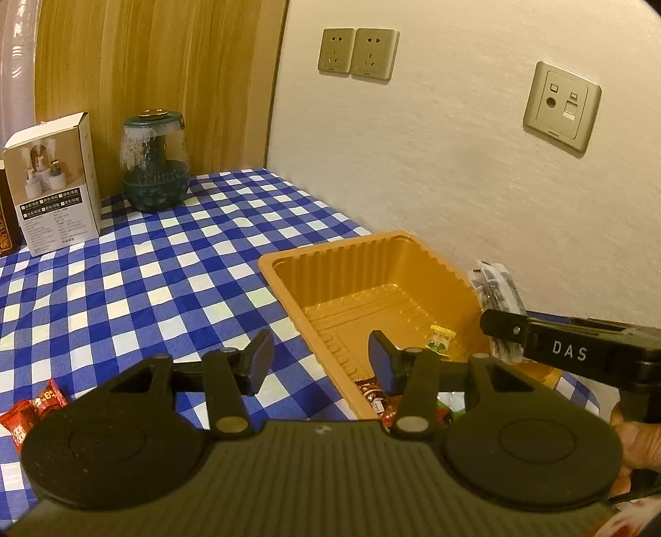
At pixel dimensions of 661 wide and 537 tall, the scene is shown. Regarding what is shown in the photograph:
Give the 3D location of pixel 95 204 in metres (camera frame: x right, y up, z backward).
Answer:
(-0.373, 0.093, -0.403)

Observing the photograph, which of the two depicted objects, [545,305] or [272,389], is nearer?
[272,389]

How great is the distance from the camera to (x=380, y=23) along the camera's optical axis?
1.235 feet

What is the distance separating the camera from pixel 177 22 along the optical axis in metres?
0.394

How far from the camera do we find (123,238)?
405 millimetres

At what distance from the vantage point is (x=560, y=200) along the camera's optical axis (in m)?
0.276

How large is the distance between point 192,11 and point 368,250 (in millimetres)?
544

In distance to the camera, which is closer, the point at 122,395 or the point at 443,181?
the point at 122,395

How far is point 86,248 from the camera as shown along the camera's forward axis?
36.7 cm

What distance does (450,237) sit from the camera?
412 millimetres

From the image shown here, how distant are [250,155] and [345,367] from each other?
55.7 centimetres

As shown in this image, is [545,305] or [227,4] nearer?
[545,305]

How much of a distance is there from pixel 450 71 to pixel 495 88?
70mm

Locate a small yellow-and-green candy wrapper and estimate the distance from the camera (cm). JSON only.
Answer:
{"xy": [441, 340], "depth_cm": 31.9}

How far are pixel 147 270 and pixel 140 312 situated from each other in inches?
3.03

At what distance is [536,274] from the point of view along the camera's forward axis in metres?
0.322

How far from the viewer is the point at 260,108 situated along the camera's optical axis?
2.044 ft

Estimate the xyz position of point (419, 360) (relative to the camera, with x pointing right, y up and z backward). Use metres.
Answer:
(0.031, -0.032, -0.091)

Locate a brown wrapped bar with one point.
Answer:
(374, 395)
